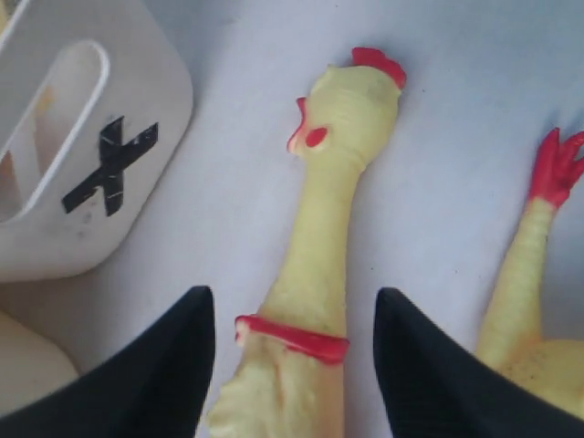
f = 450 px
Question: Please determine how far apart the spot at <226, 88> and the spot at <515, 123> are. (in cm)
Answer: About 16.6 cm apart.

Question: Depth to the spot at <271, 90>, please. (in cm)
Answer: Roughly 27.3 cm.

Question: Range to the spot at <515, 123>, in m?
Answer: The camera is 0.242 m from the spot at <515, 123>.

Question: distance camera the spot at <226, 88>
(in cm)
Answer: Roughly 27.9 cm.

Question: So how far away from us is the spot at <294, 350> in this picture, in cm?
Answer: The camera is 17.4 cm from the spot at <294, 350>.

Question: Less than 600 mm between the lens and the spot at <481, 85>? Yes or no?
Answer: Yes.

